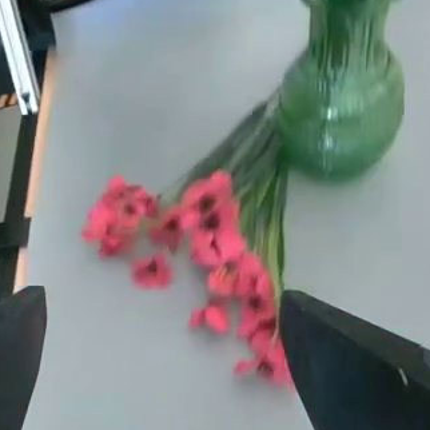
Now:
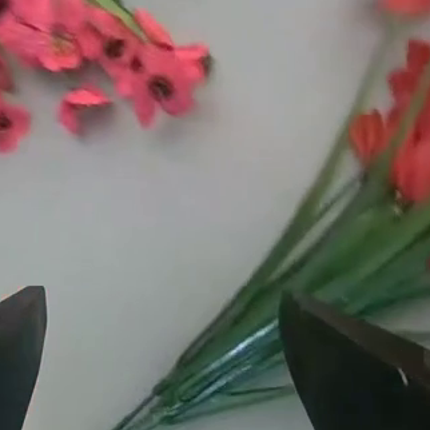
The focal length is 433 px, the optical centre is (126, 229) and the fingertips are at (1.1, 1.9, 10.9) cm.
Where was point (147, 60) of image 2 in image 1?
[269, 340]
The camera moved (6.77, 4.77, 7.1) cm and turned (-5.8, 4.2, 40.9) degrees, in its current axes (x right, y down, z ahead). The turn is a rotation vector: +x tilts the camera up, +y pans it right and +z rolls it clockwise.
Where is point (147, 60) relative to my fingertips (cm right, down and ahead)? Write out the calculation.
Match in image 1: (269, 340)
Lens distortion: small
Without the rotation = (269, 340) rotated by (5.8, -4.2, -40.9) degrees = (257, 191)
Disparity in y = 191 - 60 = 131 px
Pixels from centre = 191 - 229 = -38 px
Depth = (focal length · move down - pixels from centre · move ahead) / disparity = (433 · 4.77 - (-38) · 7.1) / 131 = (2065.41 - (-269.8)) / 131 = 2335.21 / 131 = 17.8 cm
Right of the camera = (x - centre x) · depth / focal length = (147 - 126) · 17.8 / 433 = 0.9 cm
Down from the camera = (y - centre y) · depth / focal length = (60 - 229) · 17.8 / 433 = -6.9 cm
Offset = (right, down, depth) - fingertips = (0.9, -6.9, 17.8) - (1.1, 1.9, 10.9) = (-0.2, -8.8, 6.9) cm
Would closing now pinch that exact spot? no
